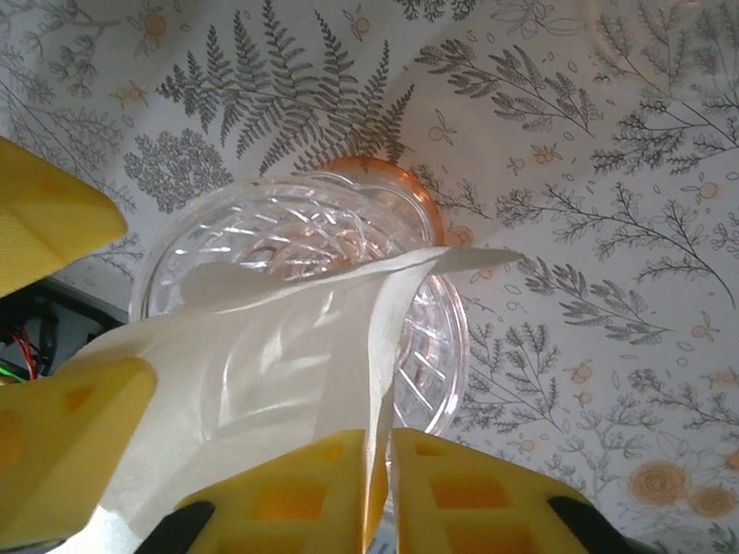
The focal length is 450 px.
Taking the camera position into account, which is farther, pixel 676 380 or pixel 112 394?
pixel 676 380

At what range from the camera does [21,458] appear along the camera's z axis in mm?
78

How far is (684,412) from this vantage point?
0.302 metres

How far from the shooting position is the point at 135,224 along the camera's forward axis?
0.310m

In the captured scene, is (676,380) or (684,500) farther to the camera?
(684,500)

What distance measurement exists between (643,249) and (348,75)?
207 mm

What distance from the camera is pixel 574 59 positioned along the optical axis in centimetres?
24.6

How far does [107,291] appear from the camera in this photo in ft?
1.084

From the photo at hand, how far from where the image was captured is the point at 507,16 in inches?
9.59

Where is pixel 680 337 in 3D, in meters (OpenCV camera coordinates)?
(0.198, 0.039, 0.286)

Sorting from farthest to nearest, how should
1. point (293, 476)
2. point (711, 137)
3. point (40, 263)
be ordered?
point (711, 137) > point (40, 263) > point (293, 476)

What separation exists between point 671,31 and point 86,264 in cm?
39.7

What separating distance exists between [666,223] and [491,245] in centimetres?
10.3

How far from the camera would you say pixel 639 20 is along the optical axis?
0.236 metres

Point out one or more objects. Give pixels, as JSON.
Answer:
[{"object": "coffee filter", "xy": [260, 359]}, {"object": "dripper", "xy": [277, 224]}]

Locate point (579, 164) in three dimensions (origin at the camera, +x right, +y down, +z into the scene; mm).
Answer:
(121, -66, 262)

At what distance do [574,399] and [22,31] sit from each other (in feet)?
1.414

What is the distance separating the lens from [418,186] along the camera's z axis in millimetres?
277
